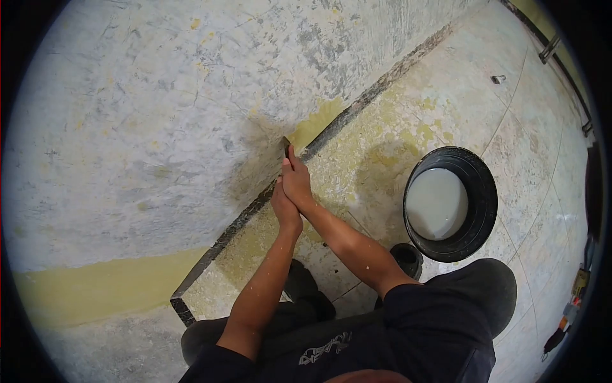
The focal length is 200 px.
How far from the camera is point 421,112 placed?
1.746 feet

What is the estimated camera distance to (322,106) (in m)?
0.445

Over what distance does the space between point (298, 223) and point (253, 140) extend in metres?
0.200

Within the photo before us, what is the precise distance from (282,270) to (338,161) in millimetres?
395

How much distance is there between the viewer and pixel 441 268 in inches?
18.96

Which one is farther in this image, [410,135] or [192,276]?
[192,276]

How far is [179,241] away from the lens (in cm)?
48.8

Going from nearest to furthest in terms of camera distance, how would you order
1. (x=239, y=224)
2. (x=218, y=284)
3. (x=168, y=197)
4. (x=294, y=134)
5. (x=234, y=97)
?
(x=234, y=97)
(x=168, y=197)
(x=294, y=134)
(x=239, y=224)
(x=218, y=284)

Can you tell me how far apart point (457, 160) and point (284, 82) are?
41.1cm

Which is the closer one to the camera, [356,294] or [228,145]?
[228,145]

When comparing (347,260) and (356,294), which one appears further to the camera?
(356,294)

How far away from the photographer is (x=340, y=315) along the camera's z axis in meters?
0.586

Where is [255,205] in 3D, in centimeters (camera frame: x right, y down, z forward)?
(-16.1, 4.7, 65.9)

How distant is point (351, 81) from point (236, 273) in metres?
0.814

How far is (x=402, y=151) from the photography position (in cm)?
55.6

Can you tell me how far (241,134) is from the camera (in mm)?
349

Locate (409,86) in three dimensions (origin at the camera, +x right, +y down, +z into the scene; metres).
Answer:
(0.386, -0.381, 0.551)

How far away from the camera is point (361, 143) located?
601 millimetres

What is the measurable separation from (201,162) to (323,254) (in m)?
0.474

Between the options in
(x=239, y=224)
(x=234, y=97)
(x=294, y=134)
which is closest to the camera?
(x=234, y=97)

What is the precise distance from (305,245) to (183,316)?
3.026 ft

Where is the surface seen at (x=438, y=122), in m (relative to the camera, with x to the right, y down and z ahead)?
(0.458, -0.235, 0.512)

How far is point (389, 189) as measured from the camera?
22.28 inches
